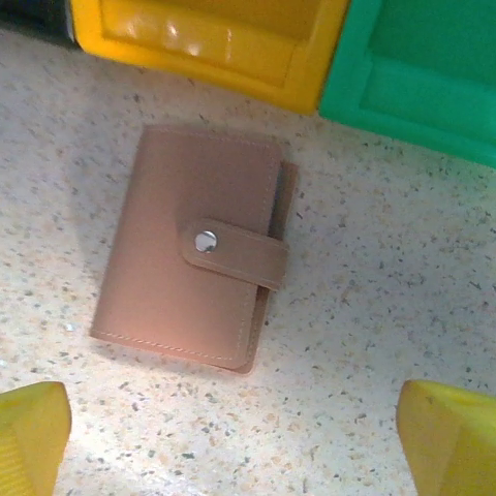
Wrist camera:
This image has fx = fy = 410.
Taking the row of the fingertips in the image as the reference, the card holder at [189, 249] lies above it.
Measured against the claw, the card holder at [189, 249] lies left.
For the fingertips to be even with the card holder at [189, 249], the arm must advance 9.3cm.
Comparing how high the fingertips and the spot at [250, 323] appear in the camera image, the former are lower.
